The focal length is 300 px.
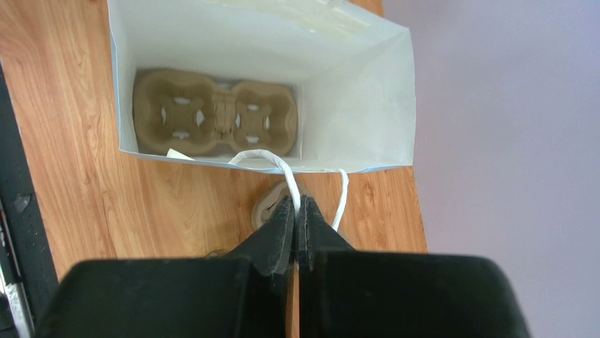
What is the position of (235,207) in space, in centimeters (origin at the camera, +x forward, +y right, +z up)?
(51.6, -10.4, -6.8)

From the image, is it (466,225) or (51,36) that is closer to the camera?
(51,36)

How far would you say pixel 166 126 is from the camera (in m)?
0.41

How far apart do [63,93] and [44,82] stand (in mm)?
24

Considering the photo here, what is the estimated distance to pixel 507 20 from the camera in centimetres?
50.7

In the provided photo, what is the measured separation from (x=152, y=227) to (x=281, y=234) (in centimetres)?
42.0

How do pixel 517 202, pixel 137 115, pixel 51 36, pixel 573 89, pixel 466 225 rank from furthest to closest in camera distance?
pixel 466 225
pixel 517 202
pixel 573 89
pixel 51 36
pixel 137 115

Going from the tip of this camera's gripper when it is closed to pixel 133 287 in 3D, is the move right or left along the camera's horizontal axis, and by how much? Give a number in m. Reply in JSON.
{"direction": "left", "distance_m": 0.017}

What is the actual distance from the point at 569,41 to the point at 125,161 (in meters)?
0.68

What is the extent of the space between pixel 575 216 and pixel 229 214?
0.56 meters

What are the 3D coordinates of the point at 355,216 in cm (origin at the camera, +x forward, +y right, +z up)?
(64.3, 12.6, -10.2)

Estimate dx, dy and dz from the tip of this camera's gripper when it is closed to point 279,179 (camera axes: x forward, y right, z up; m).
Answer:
(0.406, -0.031, -0.003)

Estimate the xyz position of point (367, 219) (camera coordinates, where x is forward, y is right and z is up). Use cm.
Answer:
(65.9, 15.6, -11.2)

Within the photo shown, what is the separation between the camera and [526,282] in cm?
56.6

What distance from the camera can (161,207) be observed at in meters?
0.46

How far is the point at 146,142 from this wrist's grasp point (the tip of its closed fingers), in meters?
0.30

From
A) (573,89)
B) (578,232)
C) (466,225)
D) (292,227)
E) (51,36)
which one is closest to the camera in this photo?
(292,227)

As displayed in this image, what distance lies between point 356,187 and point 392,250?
0.589ft

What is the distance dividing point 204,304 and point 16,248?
0.50 metres

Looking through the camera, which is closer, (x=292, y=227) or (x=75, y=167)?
(x=292, y=227)

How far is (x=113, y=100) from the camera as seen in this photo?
0.43 m

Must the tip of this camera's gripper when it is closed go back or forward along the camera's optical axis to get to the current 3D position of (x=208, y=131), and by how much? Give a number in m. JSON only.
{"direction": "forward", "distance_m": 0.267}

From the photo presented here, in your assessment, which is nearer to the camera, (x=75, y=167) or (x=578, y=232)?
(x=75, y=167)

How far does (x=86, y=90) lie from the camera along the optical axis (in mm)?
419

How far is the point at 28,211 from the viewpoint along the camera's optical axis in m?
0.39

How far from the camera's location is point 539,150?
1.662ft

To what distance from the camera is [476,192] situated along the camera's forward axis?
2.016ft
